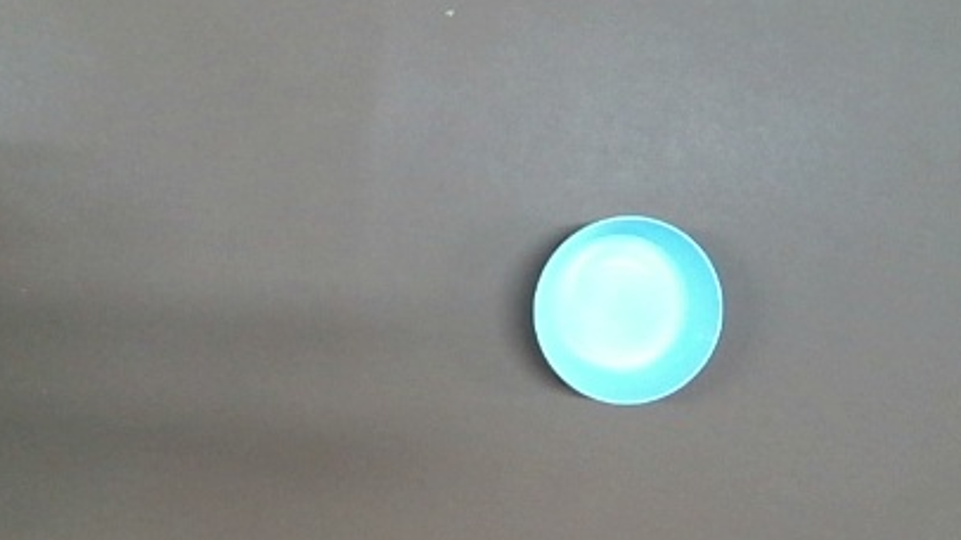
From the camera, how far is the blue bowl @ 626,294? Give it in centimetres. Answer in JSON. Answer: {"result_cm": 61.0}
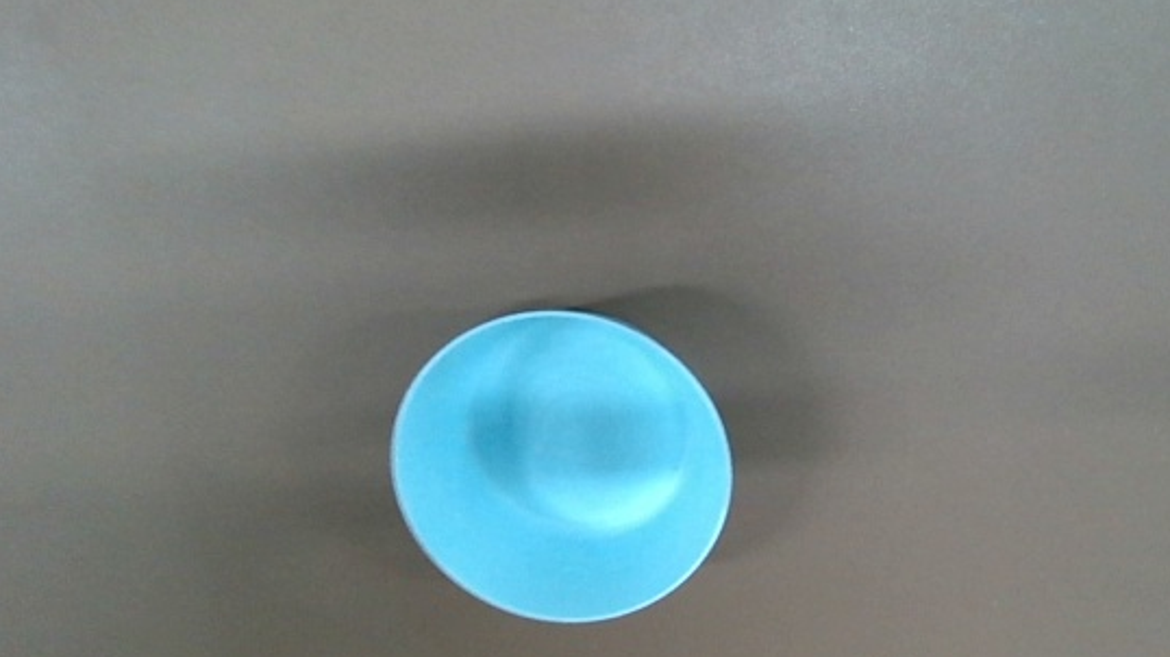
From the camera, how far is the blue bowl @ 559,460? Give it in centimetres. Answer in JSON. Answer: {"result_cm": 34.0}
